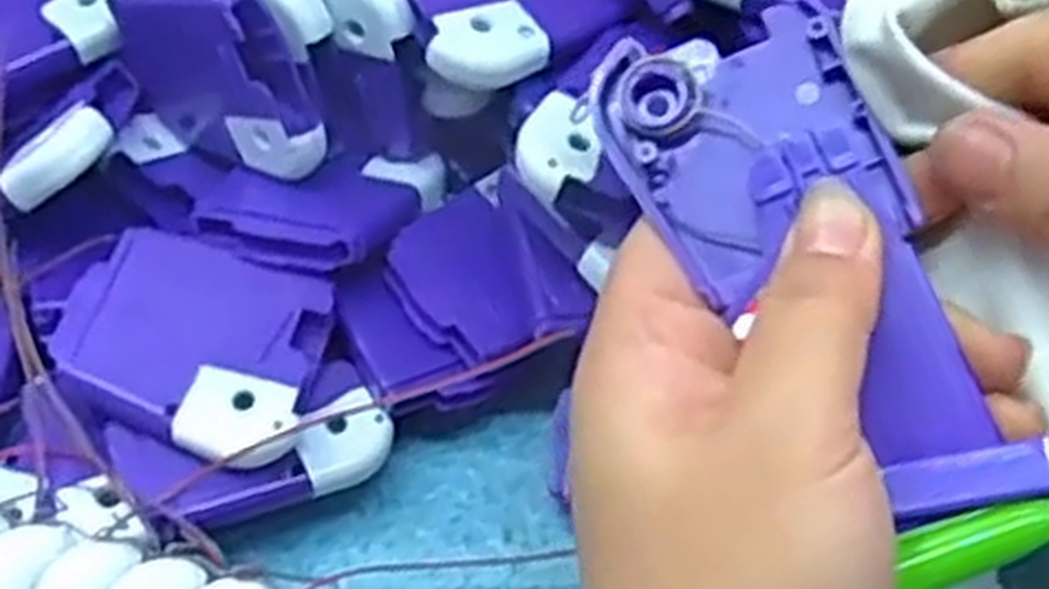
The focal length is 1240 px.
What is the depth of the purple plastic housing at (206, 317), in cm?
30.7
